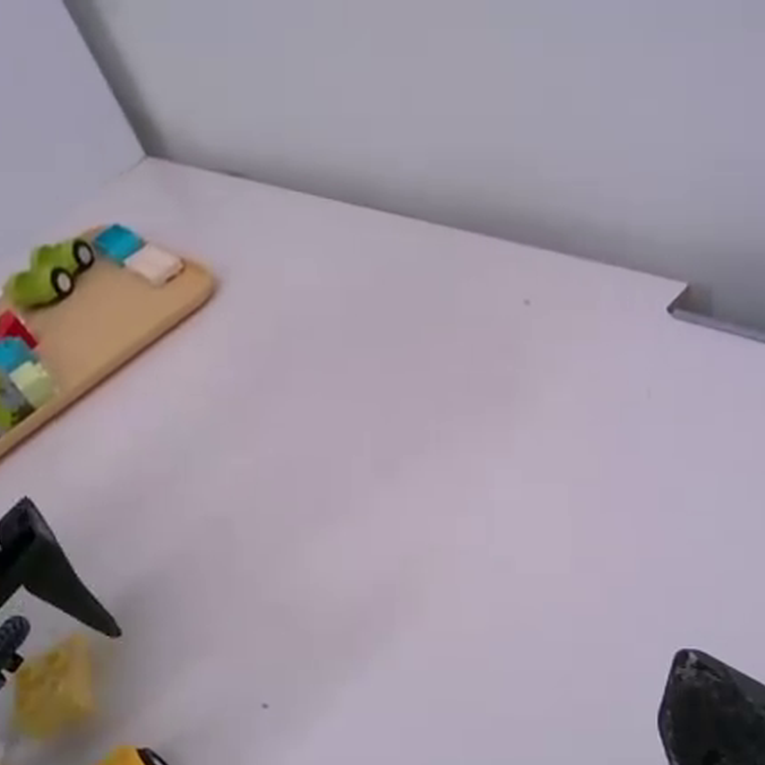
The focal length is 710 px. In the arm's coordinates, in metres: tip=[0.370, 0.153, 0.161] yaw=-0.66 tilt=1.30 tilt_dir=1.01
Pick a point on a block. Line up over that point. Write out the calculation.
Block: pixel (56, 688)
Spot straight below the gripper: below the picture
Error right in the picture ≈ -0.200 m
Error up in the picture ≈ 0.122 m
Picture right, in the arm's axes = (cos(yaw), sin(yaw)) = (cos(-0.66), sin(-0.66)) = (0.790, -0.613)
Picture up, in the arm's axes = (-sin(yaw), cos(yaw)) = (0.613, 0.790)
Move = error right · picture right + error up · picture up = -0.200 · (0.790, -0.613) + 0.122 · (0.613, 0.790) = (-0.083, 0.219) m
Target = tip + move = (0.370, 0.153) + (-0.083, 0.219) = (0.287, 0.372) m
Length of the move = √((-0.083)² + 0.219²) = 0.234 m
Already lined up (within 0.02 m)? 0.234 ≥ 0.02, so no
